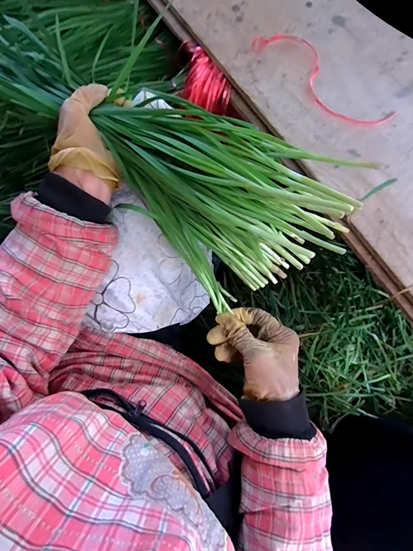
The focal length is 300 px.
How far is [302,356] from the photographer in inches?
20.93

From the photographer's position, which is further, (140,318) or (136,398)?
(140,318)

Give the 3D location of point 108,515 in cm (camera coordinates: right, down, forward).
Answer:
(-6.2, 15.0, 18.9)

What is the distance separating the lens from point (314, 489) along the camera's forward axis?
0.269m

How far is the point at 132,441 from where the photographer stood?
0.246 m

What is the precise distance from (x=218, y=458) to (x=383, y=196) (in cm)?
39.1

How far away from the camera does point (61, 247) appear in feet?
0.924

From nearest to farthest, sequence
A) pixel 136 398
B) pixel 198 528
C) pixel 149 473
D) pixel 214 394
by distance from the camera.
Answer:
pixel 198 528, pixel 149 473, pixel 136 398, pixel 214 394

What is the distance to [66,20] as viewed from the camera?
20.41 inches

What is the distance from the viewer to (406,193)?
0.415m

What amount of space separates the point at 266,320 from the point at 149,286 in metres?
0.154

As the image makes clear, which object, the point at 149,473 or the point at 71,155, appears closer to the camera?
the point at 149,473

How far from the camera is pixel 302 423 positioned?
287mm

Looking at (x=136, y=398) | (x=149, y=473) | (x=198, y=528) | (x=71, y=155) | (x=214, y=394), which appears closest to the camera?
(x=198, y=528)

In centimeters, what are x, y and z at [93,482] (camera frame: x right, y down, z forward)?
(-7.7, 14.1, 20.5)

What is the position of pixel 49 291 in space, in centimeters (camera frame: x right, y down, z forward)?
(-15.0, 1.5, 28.8)

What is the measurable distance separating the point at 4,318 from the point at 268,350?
253 mm

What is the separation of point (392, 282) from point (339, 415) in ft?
0.809

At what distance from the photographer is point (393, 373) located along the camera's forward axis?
618 millimetres

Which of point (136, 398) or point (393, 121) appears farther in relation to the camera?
point (393, 121)

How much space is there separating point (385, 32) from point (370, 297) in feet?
1.606

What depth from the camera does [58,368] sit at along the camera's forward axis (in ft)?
1.137

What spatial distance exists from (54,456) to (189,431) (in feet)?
0.501
